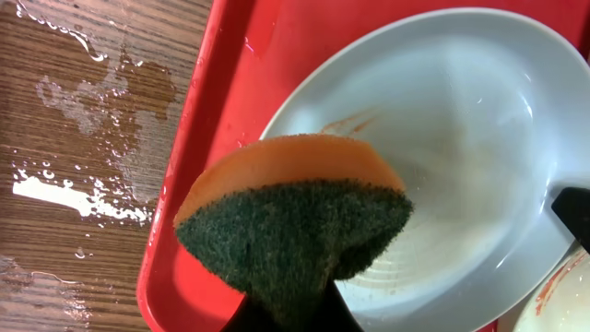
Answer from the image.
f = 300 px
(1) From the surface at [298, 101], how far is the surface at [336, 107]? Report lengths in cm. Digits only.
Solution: 1.8
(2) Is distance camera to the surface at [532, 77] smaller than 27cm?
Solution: yes
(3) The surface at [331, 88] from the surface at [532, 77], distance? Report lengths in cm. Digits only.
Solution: 10.0
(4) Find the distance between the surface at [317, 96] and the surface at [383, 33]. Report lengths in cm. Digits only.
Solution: 3.6
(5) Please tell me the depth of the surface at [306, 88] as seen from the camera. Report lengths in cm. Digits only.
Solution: 12.6
